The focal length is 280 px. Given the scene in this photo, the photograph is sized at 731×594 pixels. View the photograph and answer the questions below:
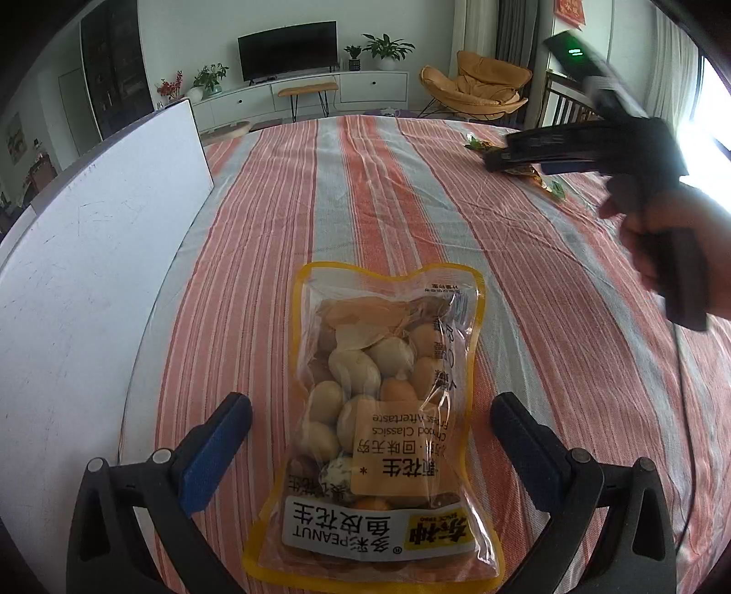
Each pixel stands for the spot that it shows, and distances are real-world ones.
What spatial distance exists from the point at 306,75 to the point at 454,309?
2622 mm

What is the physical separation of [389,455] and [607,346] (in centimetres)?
14.9

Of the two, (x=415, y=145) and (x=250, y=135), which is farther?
(x=250, y=135)

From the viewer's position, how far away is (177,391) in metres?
0.113

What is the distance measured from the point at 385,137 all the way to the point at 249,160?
0.160m

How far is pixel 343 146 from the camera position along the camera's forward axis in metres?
0.268

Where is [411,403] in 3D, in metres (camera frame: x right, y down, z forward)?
(0.013, 0.028, 0.086)

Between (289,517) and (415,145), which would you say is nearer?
(289,517)

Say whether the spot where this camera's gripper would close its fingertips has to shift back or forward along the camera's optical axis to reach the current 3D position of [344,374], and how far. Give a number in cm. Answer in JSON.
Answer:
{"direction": "back", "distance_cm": 3.6}

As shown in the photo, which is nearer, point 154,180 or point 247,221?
point 154,180

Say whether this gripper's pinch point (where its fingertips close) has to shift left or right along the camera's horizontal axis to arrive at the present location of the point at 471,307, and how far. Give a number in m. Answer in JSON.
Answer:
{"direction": "right", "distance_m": 0.046}

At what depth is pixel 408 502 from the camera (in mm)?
67

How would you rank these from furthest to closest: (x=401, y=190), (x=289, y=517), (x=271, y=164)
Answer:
(x=271, y=164) → (x=401, y=190) → (x=289, y=517)

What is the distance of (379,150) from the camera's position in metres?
0.261

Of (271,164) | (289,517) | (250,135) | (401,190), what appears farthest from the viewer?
(250,135)

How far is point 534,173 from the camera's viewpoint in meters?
0.218

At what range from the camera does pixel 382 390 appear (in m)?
0.089

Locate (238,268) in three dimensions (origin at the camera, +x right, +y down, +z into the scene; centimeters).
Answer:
(-8.1, -2.9, 16.1)

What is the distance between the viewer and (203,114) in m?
1.739

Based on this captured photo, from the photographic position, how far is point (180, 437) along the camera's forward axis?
0.100 meters

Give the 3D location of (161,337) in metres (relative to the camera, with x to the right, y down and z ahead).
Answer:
(-0.120, 0.013, 0.131)

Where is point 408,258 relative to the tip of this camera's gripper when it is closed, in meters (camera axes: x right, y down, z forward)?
(0.023, -0.068, 0.032)

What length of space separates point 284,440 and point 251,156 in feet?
1.001

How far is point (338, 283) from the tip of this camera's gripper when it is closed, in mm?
58

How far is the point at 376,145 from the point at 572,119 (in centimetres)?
209.3

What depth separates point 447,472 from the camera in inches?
2.90

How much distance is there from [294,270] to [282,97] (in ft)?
8.388
